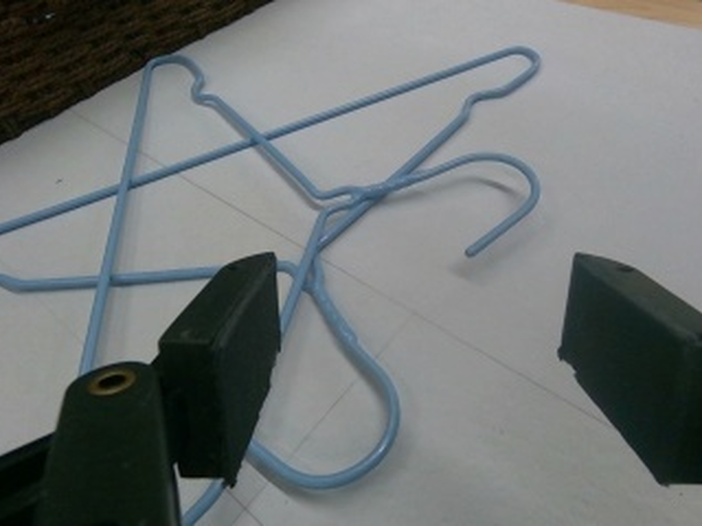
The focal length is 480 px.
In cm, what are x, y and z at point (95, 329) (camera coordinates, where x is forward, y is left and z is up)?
(20.6, 10.7, -2.8)

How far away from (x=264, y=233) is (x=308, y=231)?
0.021 metres

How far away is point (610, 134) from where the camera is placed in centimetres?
24.9

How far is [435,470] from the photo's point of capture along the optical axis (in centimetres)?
15.3

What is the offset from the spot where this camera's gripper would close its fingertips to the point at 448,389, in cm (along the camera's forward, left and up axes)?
(5.9, -2.0, -3.9)

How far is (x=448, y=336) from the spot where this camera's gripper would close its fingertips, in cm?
7.9

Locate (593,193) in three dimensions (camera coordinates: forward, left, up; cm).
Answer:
(22.3, -11.7, 3.3)

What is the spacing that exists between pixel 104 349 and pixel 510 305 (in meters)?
0.167

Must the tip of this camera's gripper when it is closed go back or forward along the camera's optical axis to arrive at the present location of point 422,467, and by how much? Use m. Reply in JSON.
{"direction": "forward", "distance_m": 0.043}

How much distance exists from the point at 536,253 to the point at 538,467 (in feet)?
0.302

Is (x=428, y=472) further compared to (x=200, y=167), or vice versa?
(x=200, y=167)

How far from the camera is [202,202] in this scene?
253 mm

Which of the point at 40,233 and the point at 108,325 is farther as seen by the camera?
the point at 40,233

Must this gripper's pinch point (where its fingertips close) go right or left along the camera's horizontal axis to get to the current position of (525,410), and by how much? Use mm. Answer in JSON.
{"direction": "right", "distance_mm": 45}

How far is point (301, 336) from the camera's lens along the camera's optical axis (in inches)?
7.60

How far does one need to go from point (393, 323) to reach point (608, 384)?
11.0cm

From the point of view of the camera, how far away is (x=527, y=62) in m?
0.307

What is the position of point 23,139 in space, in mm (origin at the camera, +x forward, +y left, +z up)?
(312, 207, 78)

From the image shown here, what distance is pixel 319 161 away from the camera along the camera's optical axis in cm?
26.4

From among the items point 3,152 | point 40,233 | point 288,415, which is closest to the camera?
point 288,415

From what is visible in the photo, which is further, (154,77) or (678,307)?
(154,77)

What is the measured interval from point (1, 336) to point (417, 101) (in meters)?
0.244

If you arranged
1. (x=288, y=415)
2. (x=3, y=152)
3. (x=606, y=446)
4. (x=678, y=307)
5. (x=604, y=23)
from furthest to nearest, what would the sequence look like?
(x=604, y=23) → (x=3, y=152) → (x=288, y=415) → (x=606, y=446) → (x=678, y=307)

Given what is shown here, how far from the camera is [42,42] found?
0.303 metres

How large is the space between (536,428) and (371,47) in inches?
11.20

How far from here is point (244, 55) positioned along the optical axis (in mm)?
353

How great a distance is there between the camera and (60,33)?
30.7 cm
